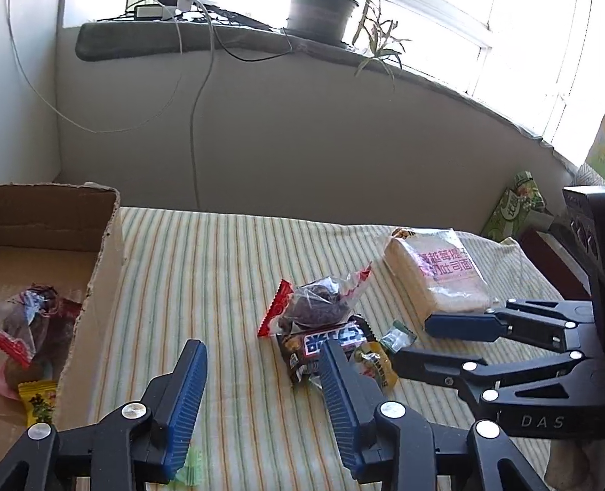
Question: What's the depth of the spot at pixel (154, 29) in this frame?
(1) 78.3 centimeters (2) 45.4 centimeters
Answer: 2

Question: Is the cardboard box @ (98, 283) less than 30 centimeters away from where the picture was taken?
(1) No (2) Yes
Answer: 2

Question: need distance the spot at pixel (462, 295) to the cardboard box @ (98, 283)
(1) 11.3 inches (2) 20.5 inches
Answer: 1

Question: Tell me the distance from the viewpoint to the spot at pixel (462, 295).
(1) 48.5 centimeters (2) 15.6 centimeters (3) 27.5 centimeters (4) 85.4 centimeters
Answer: 3

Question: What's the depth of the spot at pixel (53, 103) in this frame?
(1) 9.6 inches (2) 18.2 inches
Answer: 2

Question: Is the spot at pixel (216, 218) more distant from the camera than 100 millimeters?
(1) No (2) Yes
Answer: 2

